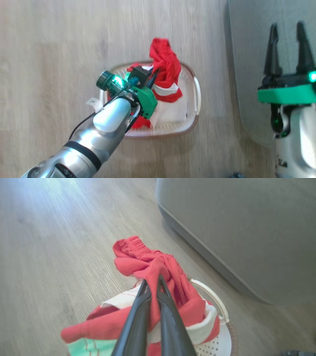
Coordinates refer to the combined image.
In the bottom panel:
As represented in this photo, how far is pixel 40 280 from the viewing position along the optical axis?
402 mm

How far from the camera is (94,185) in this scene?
67.5 centimetres

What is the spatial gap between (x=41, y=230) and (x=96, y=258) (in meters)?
0.293

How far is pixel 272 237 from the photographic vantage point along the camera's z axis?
0.237 meters

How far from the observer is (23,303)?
36.2cm

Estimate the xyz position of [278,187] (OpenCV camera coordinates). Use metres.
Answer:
(0.224, -0.139, 0.205)

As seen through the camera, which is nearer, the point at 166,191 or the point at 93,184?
the point at 166,191

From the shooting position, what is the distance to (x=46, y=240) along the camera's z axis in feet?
1.562

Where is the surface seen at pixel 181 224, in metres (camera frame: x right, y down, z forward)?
(0.087, -0.134, 0.413)

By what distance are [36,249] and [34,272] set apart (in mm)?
100

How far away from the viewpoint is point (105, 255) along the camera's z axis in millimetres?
474

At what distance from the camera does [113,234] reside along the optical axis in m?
0.525

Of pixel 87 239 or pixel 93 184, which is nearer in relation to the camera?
pixel 87 239

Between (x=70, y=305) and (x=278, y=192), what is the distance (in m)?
0.593

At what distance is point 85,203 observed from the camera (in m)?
0.601

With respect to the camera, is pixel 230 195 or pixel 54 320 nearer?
pixel 230 195

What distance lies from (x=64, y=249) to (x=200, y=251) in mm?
518

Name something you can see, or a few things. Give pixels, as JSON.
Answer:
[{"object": "clothing", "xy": [147, 261]}, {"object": "white basket handle", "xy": [212, 296]}]
